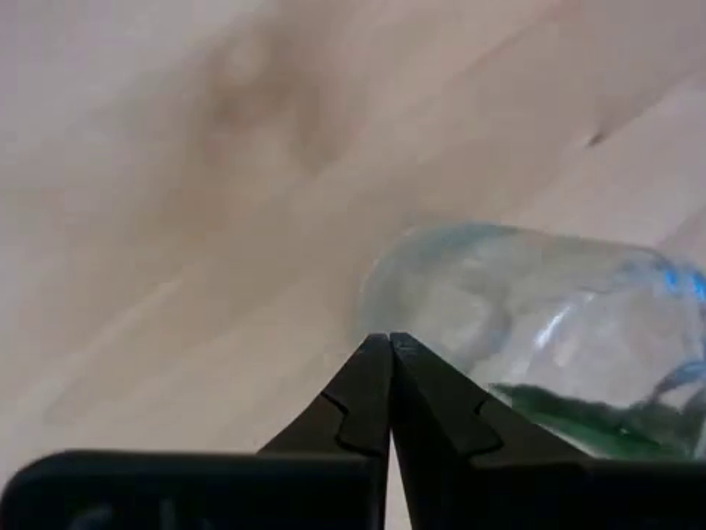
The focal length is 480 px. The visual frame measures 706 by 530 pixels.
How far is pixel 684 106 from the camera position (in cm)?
19.2

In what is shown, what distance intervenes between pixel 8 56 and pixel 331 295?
0.360ft

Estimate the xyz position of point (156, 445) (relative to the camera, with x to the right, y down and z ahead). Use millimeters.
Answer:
(-62, 57, 147)

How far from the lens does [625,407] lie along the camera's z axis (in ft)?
0.666

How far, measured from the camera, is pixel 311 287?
0.506 feet

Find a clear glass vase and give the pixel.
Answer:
[544, 318]

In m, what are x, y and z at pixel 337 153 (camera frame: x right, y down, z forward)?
(-0.005, -0.035, 0.149)

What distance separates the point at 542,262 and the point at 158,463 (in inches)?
6.68

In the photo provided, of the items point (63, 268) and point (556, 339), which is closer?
point (63, 268)

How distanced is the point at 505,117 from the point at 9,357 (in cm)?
17.2

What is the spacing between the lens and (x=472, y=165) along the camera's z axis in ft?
0.543

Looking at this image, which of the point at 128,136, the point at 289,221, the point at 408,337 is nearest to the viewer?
the point at 408,337

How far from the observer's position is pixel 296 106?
142 millimetres

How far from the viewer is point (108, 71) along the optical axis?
4.84 inches

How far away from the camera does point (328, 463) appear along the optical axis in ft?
0.113

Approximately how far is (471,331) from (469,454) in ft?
0.394

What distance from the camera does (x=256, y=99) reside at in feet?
0.450

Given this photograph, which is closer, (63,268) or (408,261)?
(63,268)
